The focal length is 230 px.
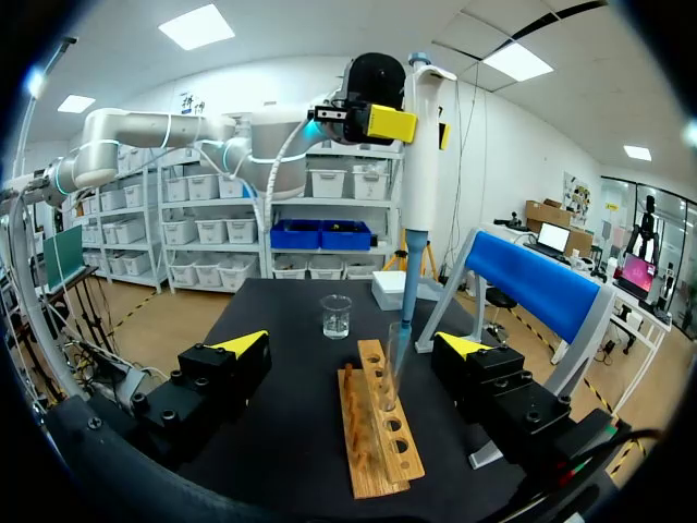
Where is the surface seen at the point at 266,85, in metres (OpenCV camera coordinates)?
(-0.951, -1.851, 1.874)

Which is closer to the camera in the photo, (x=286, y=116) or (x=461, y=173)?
(x=286, y=116)

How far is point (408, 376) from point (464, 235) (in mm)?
2636

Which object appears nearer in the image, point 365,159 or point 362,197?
point 362,197

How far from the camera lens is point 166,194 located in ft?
5.665

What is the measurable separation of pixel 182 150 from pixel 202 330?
163.3 centimetres

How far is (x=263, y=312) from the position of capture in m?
0.569

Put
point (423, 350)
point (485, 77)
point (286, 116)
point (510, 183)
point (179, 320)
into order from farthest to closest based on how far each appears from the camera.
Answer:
point (510, 183) > point (485, 77) > point (179, 320) > point (423, 350) > point (286, 116)

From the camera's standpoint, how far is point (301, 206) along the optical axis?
2.361 meters

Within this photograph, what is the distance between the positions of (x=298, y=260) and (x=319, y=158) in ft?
3.420

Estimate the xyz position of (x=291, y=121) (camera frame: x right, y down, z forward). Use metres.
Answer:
(-0.099, -0.213, 0.314)

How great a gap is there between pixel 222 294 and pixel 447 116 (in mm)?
3162

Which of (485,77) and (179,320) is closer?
(179,320)

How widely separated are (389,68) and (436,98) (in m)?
0.116

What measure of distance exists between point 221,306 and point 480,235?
7.033 feet

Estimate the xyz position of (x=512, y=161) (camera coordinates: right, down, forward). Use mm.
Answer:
(2168, -1273, 2398)

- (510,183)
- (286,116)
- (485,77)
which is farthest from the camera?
(510,183)

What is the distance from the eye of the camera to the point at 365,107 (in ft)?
0.651

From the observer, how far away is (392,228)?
2334 mm

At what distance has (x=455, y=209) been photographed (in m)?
2.516

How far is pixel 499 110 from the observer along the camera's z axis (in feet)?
7.124

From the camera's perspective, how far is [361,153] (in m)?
1.742

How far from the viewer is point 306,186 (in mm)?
1899
